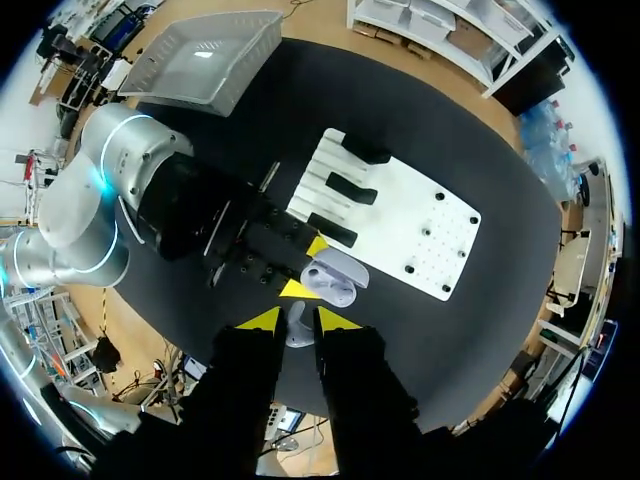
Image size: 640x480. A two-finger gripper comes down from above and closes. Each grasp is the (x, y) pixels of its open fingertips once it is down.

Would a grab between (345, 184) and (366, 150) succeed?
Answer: No

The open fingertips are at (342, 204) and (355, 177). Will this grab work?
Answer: Yes

